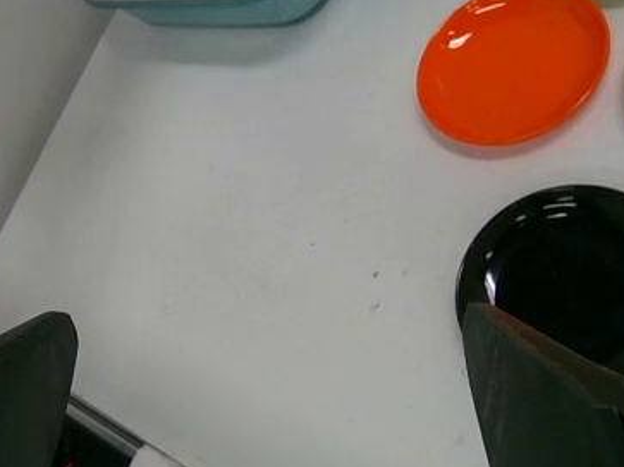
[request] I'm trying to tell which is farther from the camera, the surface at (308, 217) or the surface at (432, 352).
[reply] The surface at (308, 217)
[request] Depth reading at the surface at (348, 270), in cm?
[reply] Approx. 55.4 cm
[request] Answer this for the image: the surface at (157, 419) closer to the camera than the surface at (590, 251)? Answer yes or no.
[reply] No
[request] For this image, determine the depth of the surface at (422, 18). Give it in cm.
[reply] Approx. 61.4 cm
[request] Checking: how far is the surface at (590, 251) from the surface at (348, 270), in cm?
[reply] Approx. 18.5 cm
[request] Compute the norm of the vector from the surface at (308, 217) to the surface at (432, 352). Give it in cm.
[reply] Approx. 16.9 cm
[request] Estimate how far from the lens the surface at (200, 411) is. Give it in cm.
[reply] Approx. 57.5 cm
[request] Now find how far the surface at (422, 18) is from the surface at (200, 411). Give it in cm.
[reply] Approx. 39.8 cm
